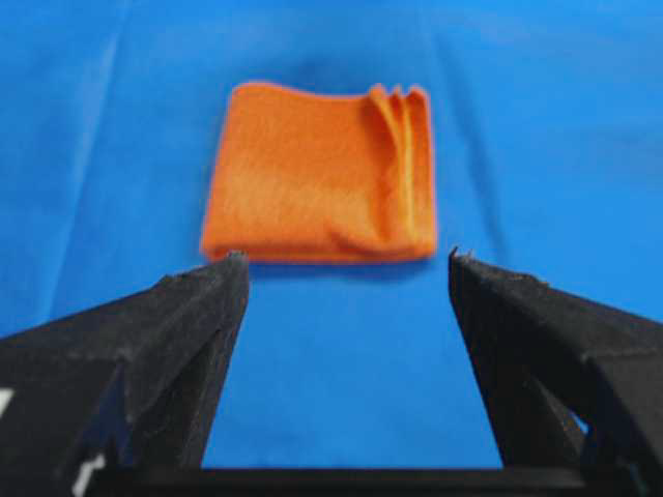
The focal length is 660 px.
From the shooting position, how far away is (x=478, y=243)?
0.413 m

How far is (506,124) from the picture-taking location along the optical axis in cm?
47.7

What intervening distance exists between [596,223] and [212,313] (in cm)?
34.9

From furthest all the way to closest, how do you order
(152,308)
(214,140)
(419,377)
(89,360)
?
(214,140), (419,377), (152,308), (89,360)

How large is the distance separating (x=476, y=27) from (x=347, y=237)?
0.250 m

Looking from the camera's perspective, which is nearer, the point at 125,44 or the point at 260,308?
the point at 260,308

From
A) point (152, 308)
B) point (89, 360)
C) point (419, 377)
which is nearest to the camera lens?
point (89, 360)

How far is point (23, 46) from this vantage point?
568 mm

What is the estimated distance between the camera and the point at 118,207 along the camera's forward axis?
44.9cm

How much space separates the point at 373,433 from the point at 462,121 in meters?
0.244

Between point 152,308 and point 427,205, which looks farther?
point 427,205

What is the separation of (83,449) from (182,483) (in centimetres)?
1.4

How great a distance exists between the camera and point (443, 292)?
0.394 metres

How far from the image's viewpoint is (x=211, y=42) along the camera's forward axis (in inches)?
21.91

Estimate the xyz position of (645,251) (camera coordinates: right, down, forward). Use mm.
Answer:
(201, 4, 404)

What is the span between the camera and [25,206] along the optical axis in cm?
45.4

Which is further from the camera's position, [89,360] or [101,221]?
[101,221]

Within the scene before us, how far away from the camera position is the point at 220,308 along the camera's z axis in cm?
13.9

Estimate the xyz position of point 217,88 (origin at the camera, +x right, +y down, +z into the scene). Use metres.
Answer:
(-0.081, -0.123, 0.519)

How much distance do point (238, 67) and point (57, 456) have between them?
480mm

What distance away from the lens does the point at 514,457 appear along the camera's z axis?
0.123 m

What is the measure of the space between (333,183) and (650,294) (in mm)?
206

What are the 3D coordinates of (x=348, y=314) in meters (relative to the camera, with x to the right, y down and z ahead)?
(0.017, 0.041, 0.389)
